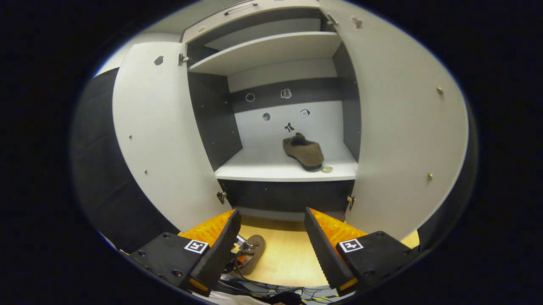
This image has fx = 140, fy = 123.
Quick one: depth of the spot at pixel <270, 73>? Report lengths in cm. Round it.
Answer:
approx. 50 cm
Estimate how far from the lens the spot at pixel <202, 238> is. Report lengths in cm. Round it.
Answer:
approx. 8 cm
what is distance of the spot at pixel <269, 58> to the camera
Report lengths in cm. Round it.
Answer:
approx. 40 cm
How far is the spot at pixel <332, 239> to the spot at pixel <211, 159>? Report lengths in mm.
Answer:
approx. 482 mm
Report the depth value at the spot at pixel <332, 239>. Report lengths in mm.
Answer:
approx. 76 mm
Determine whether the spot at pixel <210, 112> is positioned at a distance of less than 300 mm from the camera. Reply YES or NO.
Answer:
NO
